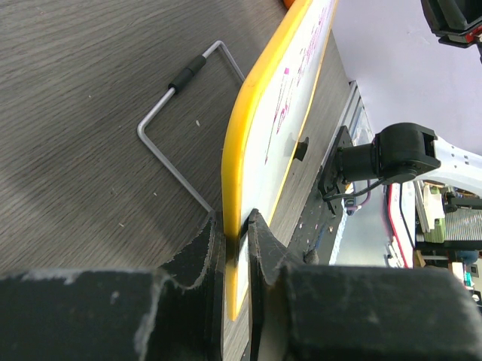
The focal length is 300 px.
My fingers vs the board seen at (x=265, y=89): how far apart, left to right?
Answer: 1.1 centimeters right.
